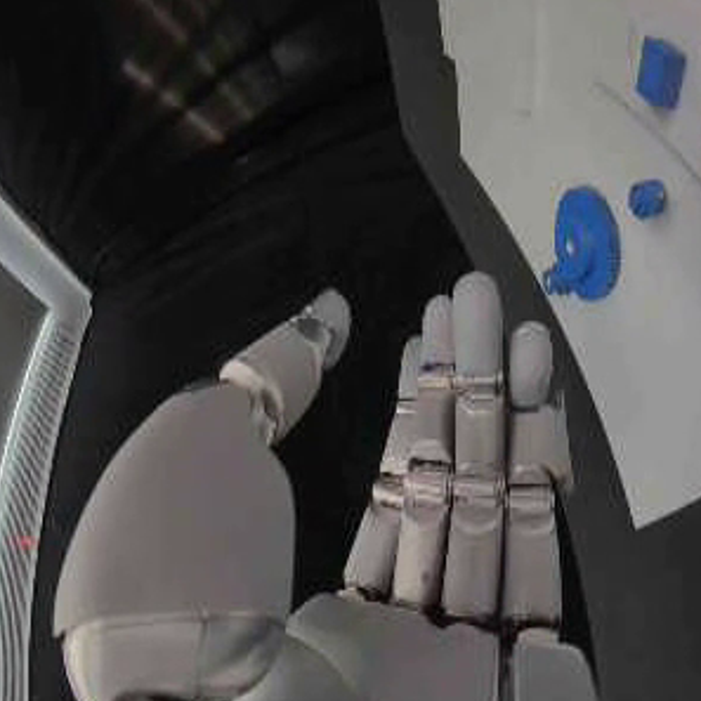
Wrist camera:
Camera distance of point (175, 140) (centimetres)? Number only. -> 112.9
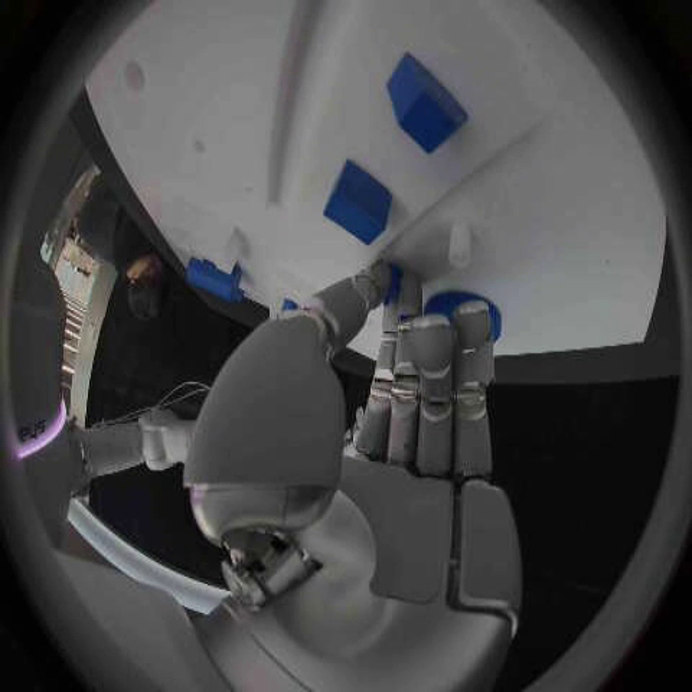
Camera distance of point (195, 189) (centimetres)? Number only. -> 8.7
